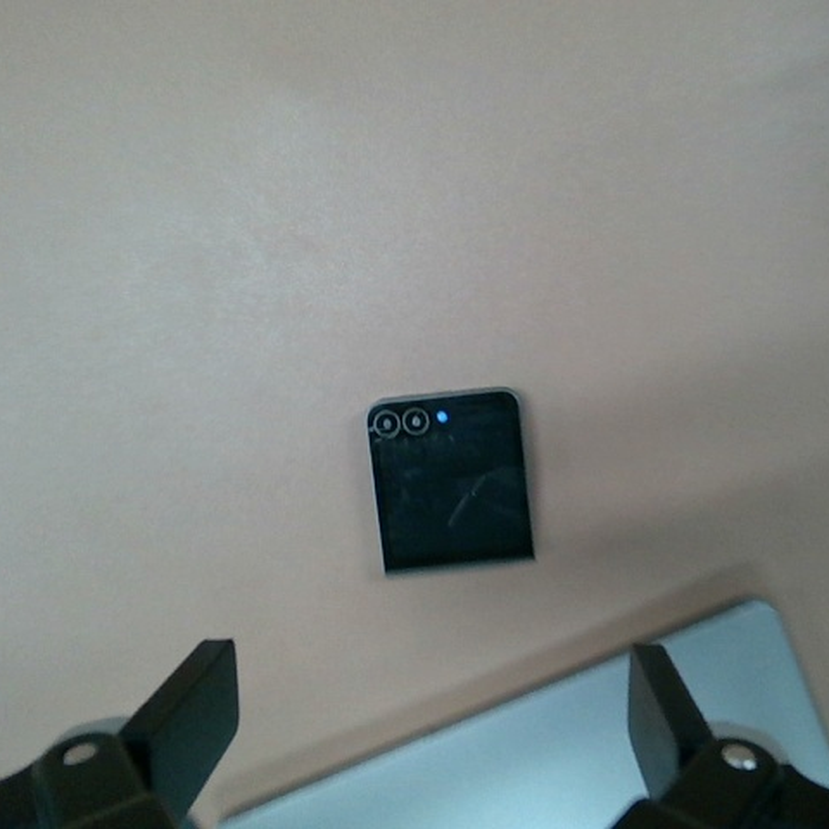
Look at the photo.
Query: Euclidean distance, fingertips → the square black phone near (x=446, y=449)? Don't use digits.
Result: Sixteen centimetres.
